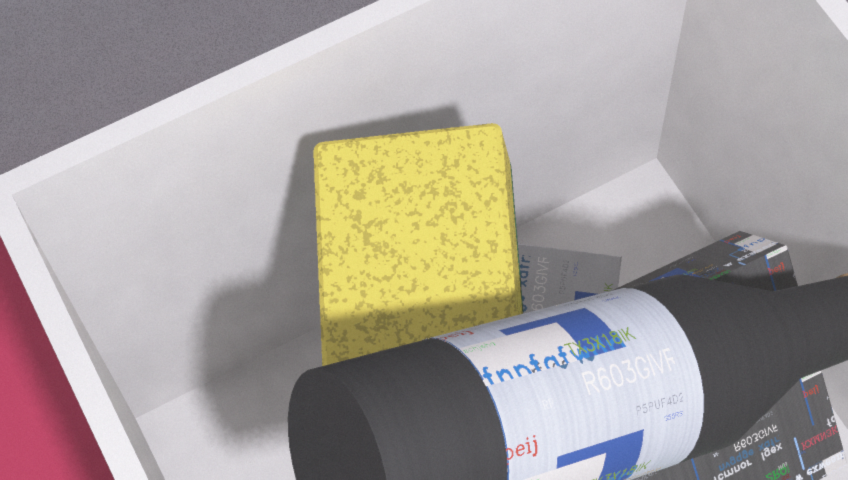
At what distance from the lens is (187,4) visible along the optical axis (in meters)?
1.853

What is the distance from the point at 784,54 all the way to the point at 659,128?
156 millimetres

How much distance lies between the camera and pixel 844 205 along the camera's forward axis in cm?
62.6

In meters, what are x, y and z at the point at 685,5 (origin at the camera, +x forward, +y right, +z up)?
(0.678, 0.110, 0.099)

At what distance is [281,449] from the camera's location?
0.732m

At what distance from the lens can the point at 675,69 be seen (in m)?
0.720

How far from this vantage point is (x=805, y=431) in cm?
61.9

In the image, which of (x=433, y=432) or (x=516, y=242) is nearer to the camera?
(x=433, y=432)

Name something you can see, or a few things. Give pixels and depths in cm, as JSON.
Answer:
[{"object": "sponge", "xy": [414, 237], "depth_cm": 56.0}]

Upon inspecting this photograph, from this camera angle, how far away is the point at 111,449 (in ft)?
1.657

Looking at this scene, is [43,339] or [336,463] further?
[43,339]

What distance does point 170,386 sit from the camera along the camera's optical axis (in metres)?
0.732

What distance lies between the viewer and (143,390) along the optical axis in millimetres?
722

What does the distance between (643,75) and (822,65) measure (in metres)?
0.132

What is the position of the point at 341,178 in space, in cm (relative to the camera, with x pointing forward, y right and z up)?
(57.1, -2.9, 2.2)

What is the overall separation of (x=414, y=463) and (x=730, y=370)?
118mm

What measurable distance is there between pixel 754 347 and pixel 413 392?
0.123 metres

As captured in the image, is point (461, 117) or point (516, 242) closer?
point (516, 242)
